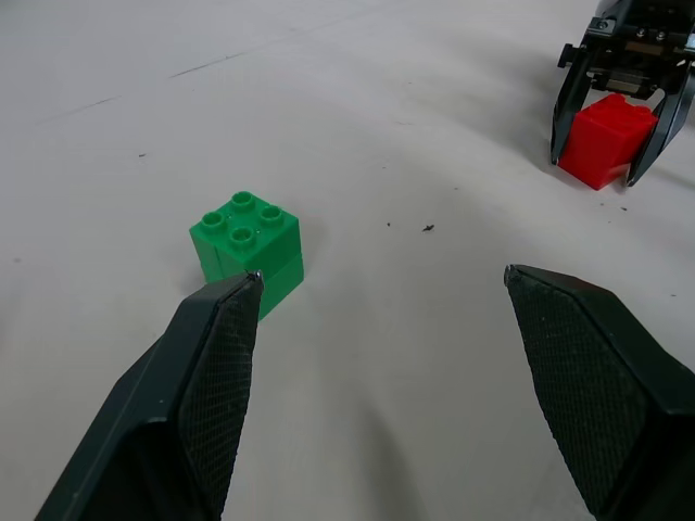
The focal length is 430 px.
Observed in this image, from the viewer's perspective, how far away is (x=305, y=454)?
140 millimetres

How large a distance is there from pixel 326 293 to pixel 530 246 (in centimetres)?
10.5

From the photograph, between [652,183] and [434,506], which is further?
[652,183]

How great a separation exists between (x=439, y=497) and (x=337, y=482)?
0.104ft

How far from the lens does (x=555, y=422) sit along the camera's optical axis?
8.0cm

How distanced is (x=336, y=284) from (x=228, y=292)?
11.5 cm

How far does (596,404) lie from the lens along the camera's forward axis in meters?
0.067

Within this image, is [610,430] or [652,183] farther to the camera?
[652,183]

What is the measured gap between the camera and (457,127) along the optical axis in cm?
29.2

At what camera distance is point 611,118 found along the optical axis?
0.232 m

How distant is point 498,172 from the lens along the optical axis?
0.257m

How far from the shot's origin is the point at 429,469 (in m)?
0.137

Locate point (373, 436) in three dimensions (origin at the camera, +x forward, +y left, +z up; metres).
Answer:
(0.146, -0.009, -0.060)

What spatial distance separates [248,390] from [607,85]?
320 millimetres

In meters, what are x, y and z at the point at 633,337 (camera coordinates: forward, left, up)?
(0.066, -0.044, -0.012)

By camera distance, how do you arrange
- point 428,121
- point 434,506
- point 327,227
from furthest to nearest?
point 428,121
point 327,227
point 434,506

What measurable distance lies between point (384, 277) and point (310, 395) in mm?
67

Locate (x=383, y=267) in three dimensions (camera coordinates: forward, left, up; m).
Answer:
(0.203, -0.017, -0.003)

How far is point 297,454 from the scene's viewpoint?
14.0 cm

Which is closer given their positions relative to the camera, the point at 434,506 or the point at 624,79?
the point at 434,506

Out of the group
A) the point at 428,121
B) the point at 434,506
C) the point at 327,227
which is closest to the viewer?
the point at 434,506

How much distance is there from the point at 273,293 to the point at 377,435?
73 millimetres

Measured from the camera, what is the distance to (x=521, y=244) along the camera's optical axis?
0.701 ft
